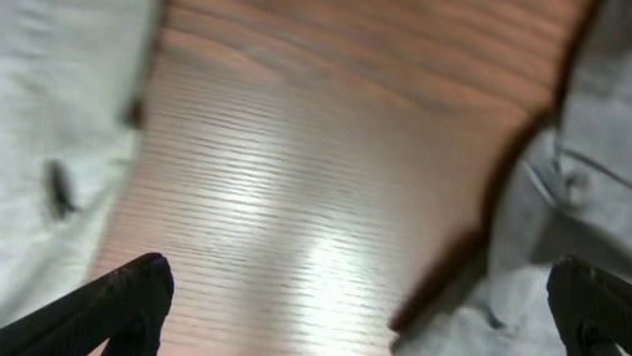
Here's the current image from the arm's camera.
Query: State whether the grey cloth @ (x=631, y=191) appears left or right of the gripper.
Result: right
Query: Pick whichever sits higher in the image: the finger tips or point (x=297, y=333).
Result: the finger tips
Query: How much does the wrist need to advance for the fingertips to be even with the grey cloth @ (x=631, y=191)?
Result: 12.5 centimetres
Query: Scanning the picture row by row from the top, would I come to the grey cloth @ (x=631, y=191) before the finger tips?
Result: yes
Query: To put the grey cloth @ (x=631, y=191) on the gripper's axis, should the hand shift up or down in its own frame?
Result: down
